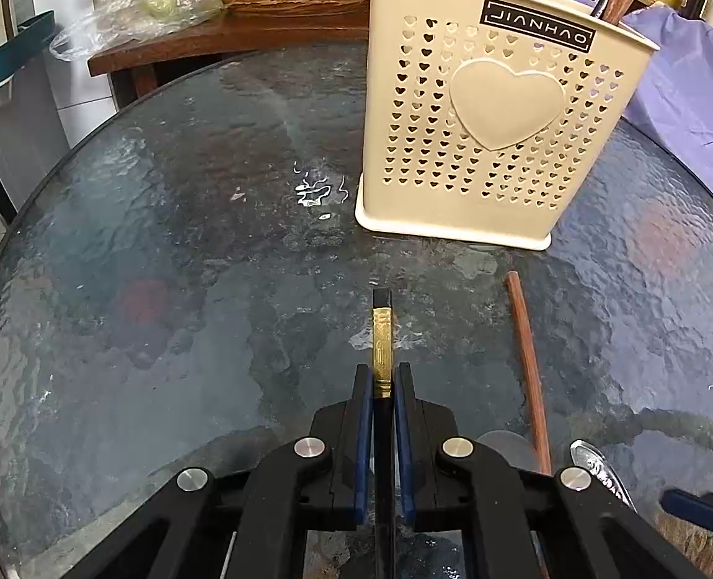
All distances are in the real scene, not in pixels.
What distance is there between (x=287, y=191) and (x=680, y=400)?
0.993ft

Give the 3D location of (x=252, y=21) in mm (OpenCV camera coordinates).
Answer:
(-191, -459, 521)

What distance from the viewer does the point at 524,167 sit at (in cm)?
18.9

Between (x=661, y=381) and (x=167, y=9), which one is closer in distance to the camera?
(x=661, y=381)

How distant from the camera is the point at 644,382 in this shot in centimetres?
17.8

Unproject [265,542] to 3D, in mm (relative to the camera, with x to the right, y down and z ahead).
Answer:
(-17, 43, 54)

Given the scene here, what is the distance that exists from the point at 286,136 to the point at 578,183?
0.229 meters

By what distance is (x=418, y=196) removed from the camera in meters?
0.213

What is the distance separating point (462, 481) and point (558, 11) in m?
0.173

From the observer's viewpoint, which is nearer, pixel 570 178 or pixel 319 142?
pixel 570 178

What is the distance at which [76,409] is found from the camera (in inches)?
6.14

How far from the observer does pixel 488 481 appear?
0.217 feet

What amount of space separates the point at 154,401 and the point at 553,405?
0.203 metres

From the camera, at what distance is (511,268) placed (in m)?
0.225

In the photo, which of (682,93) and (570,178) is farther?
(682,93)

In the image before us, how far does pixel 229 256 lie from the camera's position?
0.723 ft

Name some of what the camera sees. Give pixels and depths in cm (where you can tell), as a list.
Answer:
- heart [495,120]: 16.2 cm
- round glass table [139,294]
- wooden side table [232,36]: 49.4 cm

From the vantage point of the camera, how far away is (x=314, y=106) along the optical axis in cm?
33.5
